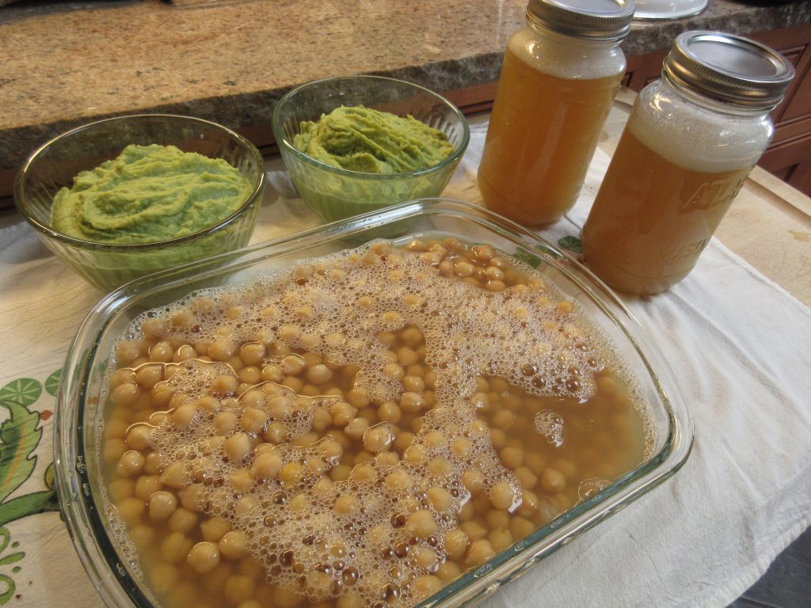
bigger one among the glass mason jar located at (683, 158) and the metal jar lid located at (729, 69) ... the glass mason jar
the small glass bowl located at (106, 148) size along longest axis ... 160 millimeters
the glass mason jar located at (683, 158) grip opening ... 76 millimeters
measured depth of the metal jar lid located at (729, 69) ... 407 millimeters
farthest of the small glass bowl located at (106, 148) and the glass mason jar located at (683, 158) ... the small glass bowl
